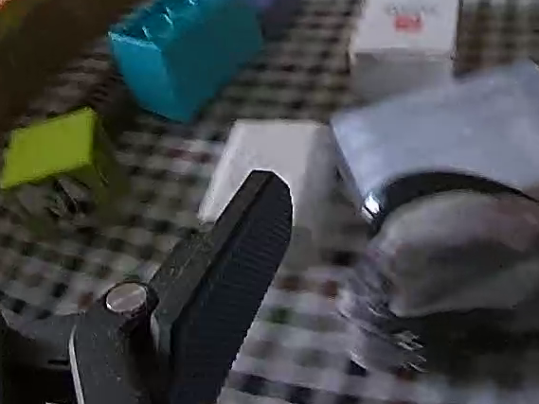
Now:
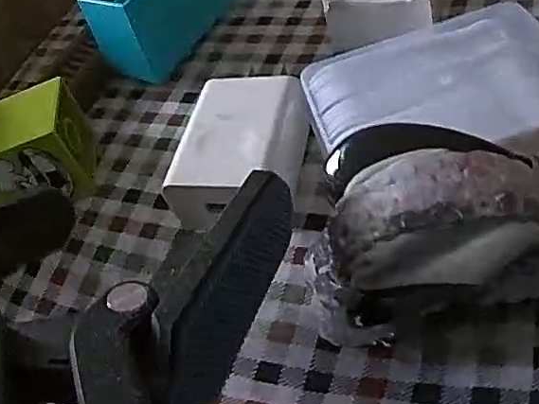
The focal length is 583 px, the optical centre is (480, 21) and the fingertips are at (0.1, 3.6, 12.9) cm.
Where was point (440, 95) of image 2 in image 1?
[462, 144]
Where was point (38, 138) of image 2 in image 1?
[74, 168]
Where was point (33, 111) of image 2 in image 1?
[65, 140]
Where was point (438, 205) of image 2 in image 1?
[473, 244]
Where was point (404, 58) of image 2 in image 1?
[427, 110]
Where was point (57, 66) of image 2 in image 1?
[82, 98]
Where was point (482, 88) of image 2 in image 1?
[501, 140]
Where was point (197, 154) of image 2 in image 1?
[228, 190]
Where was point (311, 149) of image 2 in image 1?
[339, 191]
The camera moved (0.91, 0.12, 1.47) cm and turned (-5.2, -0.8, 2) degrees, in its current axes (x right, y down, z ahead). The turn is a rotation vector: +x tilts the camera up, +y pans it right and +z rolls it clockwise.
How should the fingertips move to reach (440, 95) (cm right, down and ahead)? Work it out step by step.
In image 1: (462, 144)
Lens distortion: small
With the camera's turn undone = (462, 144) rotated by (5.2, 0.8, -2) degrees = (474, 90)
Disparity in x = 474 - 440 = 34 px
Pixels from centre = 474 - 480 = -6 px
Depth = (focal length * move right - pixels from centre * move ahead) / disparity = (583 * 0.91 - (-6) * 1.47) / 34 = (530.53 - (-8.82)) / 34 = 539.35 / 34 = 15.9 cm
Right of the camera = (x - centre x) * depth / focal length = (440 - 480) * 15.9 / 583 = -1.1 cm
Down from the camera = (y - centre y) * depth / focal length = (95 - 21) * 15.9 / 583 = 2.0 cm
Offset = (right, down, depth) - fingertips = (-1.1, 2.0, 15.9) - (0.1, 3.6, 12.9) = (-1.2, -1.6, 3.0) cm
Between the fingers? no
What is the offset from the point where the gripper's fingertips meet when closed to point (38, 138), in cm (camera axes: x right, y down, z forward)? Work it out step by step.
In image 1: (74, 168)
Lens distortion: too large to triangulate
Depth ≈ 13.2 cm
Right of the camera ≈ -13.0 cm
Down from the camera ≈ 3.5 cm
Offset = (right, down, depth) - fingertips = (-13.0, 3.5, 13.2) - (0.1, 3.6, 12.9) = (-13.1, -0.1, 0.3) cm
Between the fingers? no
